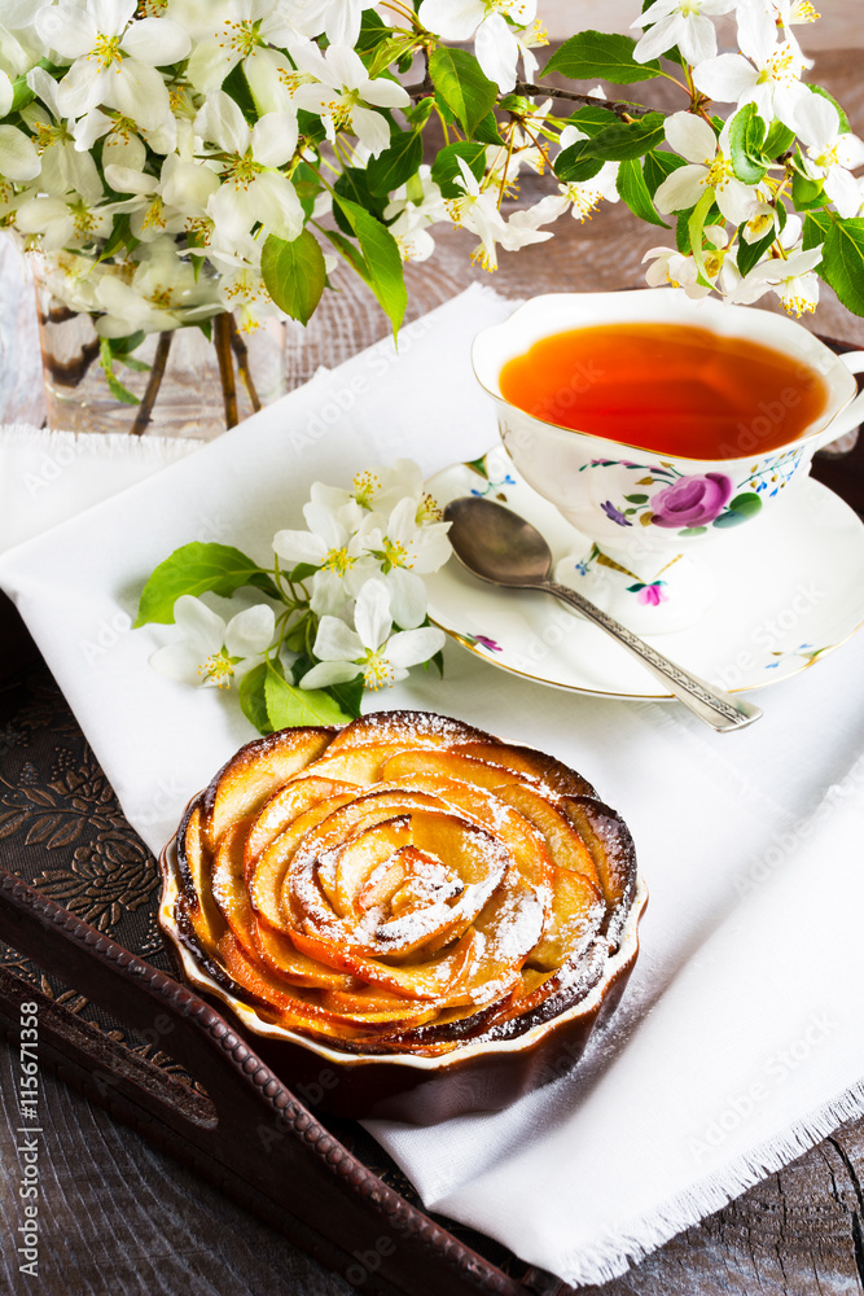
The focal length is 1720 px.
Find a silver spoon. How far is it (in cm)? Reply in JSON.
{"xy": [530, 570], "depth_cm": 54.4}
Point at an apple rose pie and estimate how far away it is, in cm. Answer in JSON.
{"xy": [400, 883], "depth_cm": 41.9}
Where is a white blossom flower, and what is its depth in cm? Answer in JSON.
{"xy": [251, 169], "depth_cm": 44.1}
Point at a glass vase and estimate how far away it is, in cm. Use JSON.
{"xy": [169, 375], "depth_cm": 57.9}
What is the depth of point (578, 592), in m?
0.540
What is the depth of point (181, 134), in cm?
44.9
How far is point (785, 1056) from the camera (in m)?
0.423
